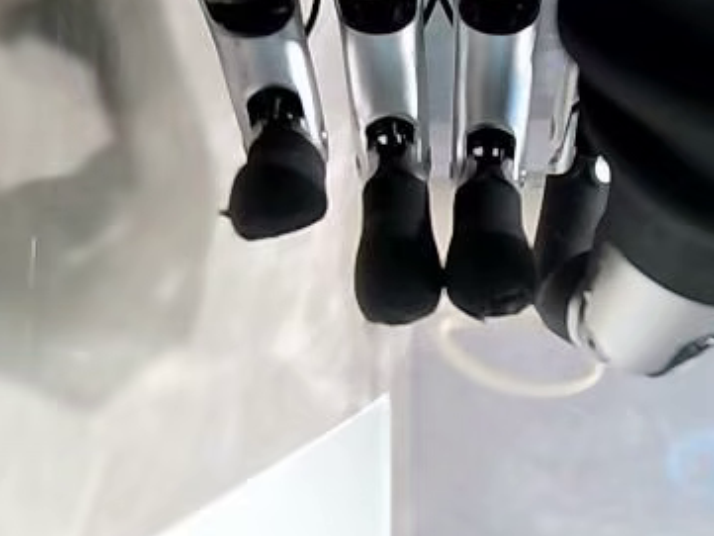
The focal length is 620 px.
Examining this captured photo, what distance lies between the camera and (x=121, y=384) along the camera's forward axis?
162mm

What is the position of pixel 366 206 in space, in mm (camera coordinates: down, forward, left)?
(-14, 135, -2)

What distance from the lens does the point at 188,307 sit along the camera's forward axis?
194mm

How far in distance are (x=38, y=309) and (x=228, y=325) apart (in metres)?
0.092

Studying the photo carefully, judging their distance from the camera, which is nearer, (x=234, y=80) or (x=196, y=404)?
(x=234, y=80)

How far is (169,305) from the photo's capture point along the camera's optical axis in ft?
0.598

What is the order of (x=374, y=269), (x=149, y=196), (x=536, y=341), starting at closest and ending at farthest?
(x=374, y=269)
(x=149, y=196)
(x=536, y=341)

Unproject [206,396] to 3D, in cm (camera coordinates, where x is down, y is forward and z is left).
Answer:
(4.0, 20.8, 4.7)

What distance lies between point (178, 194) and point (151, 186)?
14 millimetres

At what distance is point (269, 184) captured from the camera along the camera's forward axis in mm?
117

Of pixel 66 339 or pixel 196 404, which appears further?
pixel 196 404

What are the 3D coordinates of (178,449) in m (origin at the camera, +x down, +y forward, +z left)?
(0.052, 0.193, 0.051)

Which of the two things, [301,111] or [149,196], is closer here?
[301,111]

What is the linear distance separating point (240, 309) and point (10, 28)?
127mm

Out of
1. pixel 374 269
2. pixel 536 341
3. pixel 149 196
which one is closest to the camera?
pixel 374 269

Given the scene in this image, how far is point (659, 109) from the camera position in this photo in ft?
0.192

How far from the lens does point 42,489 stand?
0.448ft

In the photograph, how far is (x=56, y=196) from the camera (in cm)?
13.6

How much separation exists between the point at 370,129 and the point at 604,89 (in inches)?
3.16

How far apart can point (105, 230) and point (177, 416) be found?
65mm

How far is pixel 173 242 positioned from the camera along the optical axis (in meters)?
0.183

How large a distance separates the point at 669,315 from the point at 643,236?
1.6 centimetres

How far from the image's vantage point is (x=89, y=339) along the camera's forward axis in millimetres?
149
